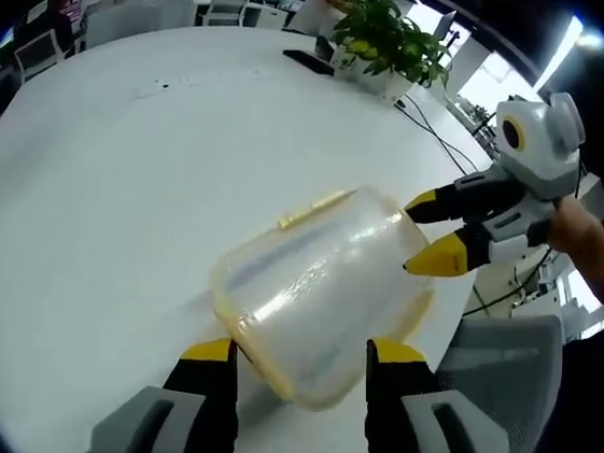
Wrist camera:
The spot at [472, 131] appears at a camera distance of 211 cm.
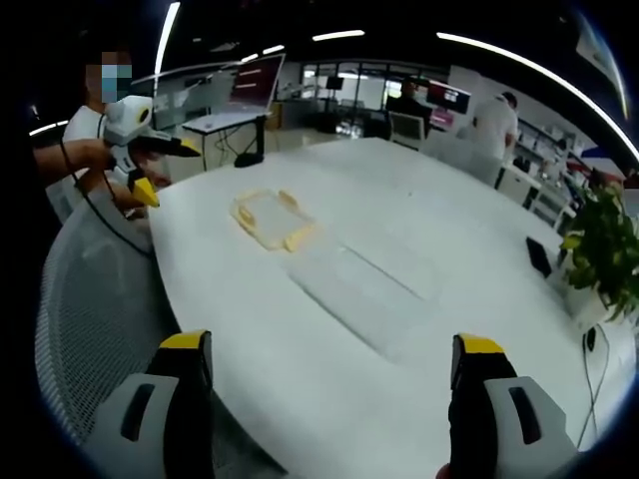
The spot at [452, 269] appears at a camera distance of 33 cm.
